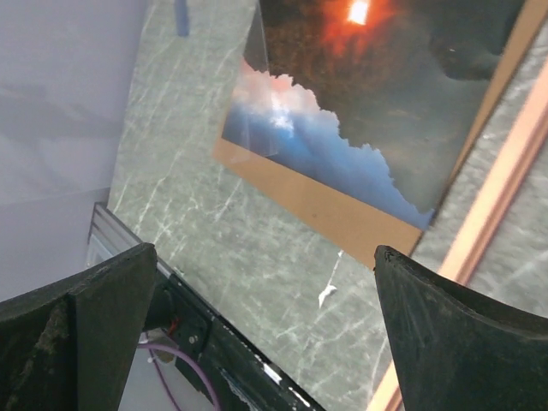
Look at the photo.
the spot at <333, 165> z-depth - 39.9cm.
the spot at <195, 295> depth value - 56.3cm.
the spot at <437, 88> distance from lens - 32.8cm.
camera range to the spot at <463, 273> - 31.2cm.
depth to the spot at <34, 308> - 8.0cm.
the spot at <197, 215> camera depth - 55.7cm.
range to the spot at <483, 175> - 31.0cm.
